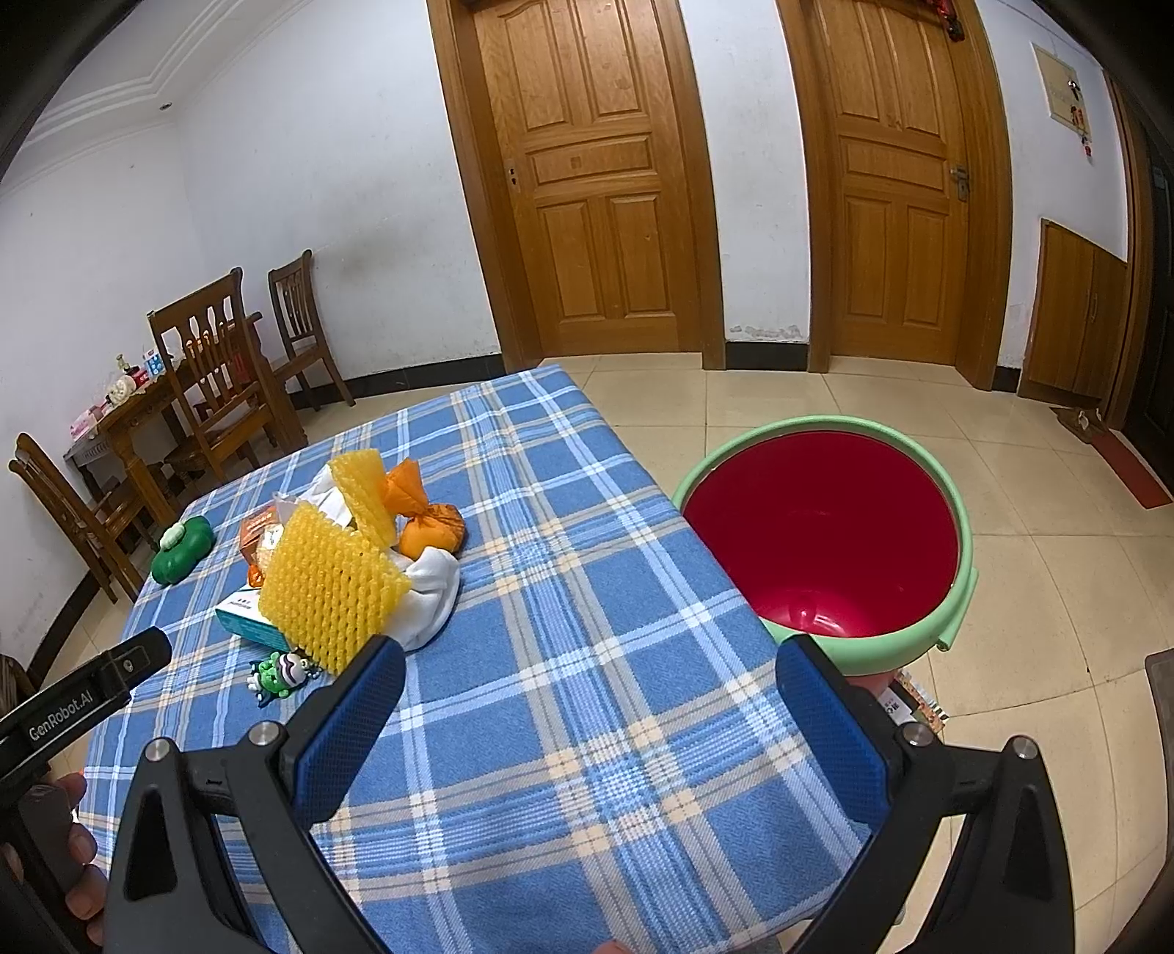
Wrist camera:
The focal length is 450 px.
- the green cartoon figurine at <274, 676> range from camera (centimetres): 20.8
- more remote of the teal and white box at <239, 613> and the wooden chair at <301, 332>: wooden chair
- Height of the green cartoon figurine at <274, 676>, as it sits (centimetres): 1.8
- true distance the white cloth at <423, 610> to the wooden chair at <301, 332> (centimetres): 253.3
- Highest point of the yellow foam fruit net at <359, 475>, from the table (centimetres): 9.4
